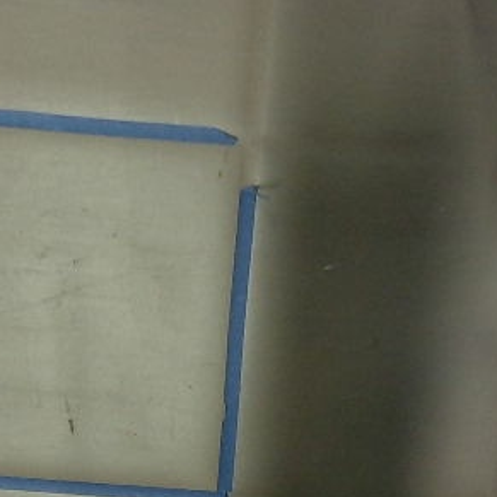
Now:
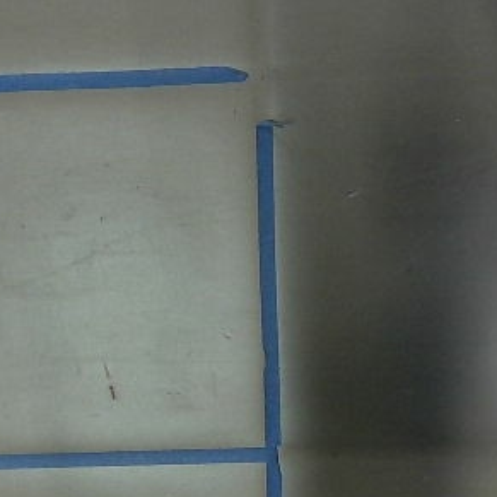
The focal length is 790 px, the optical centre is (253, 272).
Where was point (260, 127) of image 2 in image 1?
[244, 192]
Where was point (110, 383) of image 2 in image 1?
[69, 417]
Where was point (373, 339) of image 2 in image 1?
[331, 405]
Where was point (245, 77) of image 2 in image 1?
[234, 141]
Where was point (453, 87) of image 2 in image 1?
[442, 176]
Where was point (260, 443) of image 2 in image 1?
[211, 487]
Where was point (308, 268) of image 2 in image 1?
[276, 333]
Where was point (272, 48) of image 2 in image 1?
[266, 115]
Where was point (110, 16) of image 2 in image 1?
[102, 61]
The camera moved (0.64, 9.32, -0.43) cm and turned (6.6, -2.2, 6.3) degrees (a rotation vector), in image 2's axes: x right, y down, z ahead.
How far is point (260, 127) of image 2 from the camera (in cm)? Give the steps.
Same point in image 1: (244, 192)
Lens distortion: small
Corrected for the turn = (244, 192) rotated by (-6.6, 2.2, -6.3) degrees = (271, 283)
Shift in y = 283 - 127 = 156 px
Pixels from centre = 283 - 272 = 11 px
Depth = (focal length * move down - pixels from centre * move ahead) / shift = (790 * 9.32 - 11 * (-0.43)) / 156 = (7362.8 - (-4.73)) / 156 = 7367.53 / 156 = 47.2 cm
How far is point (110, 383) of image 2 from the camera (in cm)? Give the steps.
Same point in image 1: (69, 417)
Lens distortion: small
Corrected for the turn = (69, 417) rotated by (-6.6, 2.2, -6.3) degrees = (118, 530)
Shift in y = 530 - 383 = 147 px
Pixels from centre = 530 - 272 = 258 px
Depth = (focal length * move down - pixels from centre * move ahead) / shift = (790 * 9.32 - 258 * (-0.43)) / 147 = (7362.8 - (-110.94)) / 147 = 7473.74 / 147 = 50.8 cm
